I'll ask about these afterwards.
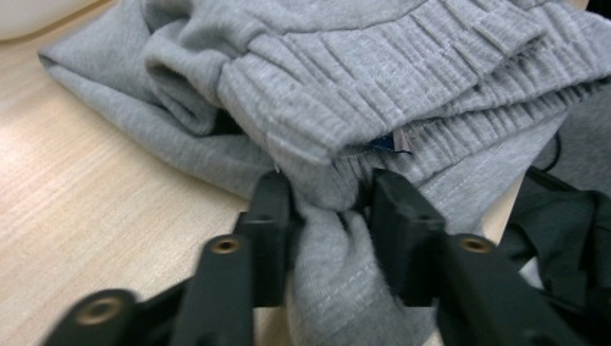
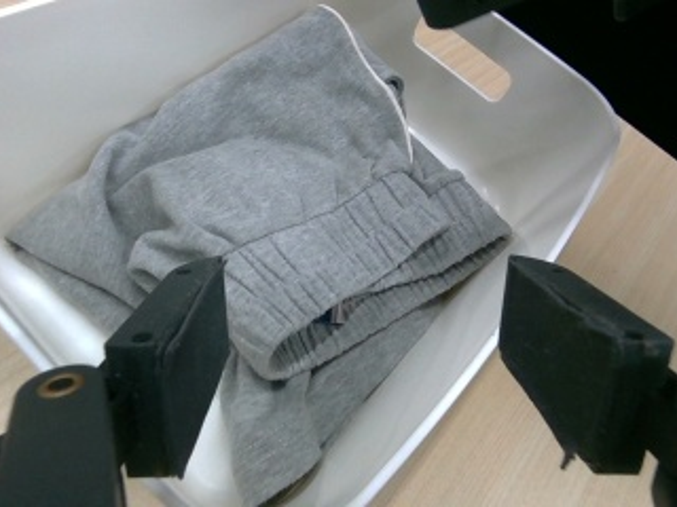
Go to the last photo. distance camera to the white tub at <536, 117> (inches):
10.7
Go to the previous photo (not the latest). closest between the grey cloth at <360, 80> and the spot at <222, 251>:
spot at <222, 251>
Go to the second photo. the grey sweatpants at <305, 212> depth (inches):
8.7
